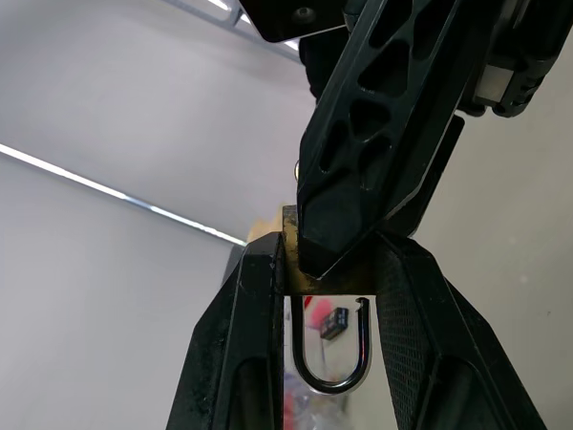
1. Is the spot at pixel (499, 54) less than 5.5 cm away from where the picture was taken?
No.
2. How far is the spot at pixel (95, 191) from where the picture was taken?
96 cm.
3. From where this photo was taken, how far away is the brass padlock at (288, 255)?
9 cm.
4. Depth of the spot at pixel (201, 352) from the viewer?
6 cm.
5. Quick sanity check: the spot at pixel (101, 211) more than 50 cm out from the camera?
Yes.
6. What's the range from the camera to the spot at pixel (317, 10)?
12 cm.
